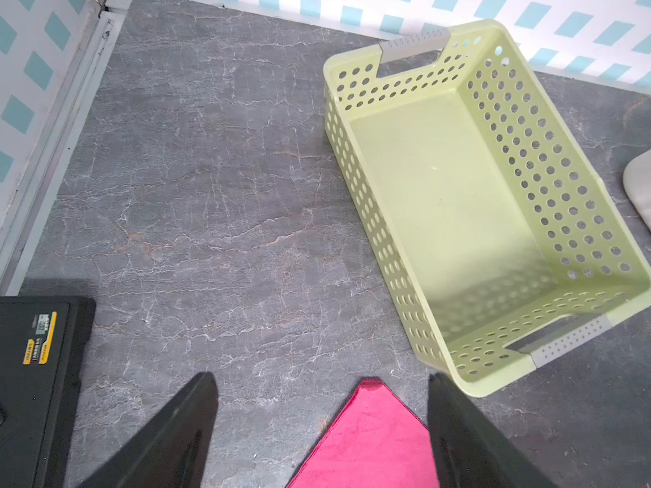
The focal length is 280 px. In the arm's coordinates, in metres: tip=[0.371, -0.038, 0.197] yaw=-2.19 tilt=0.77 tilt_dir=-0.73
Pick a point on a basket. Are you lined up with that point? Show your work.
Basket: pixel (505, 249)
Spot straight below the gripper: (297, 347)
Offset right in the picture: about 0.236 m
Offset up in the picture: about 0.096 m
Picture right, in the arm's axes = (cos(yaw), sin(yaw)) = (cos(-2.19), sin(-2.19)) = (-0.580, -0.814)
Picture up, in the arm's axes = (-sin(yaw), cos(yaw)) = (0.814, -0.580)
Move = offset right * picture right + offset up * picture up = 0.236 * (-0.580, -0.814) + 0.096 * (0.814, -0.580) = (-0.059, -0.248) m
Goal = tip + move = (0.371, -0.038) + (-0.059, -0.248) = (0.312, -0.286) m
Length of the move = sqrt((-0.059)^2 + (-0.248)^2) = 0.255 m
Lined up (within 0.02 m)? 0.255 >= 0.02, so no
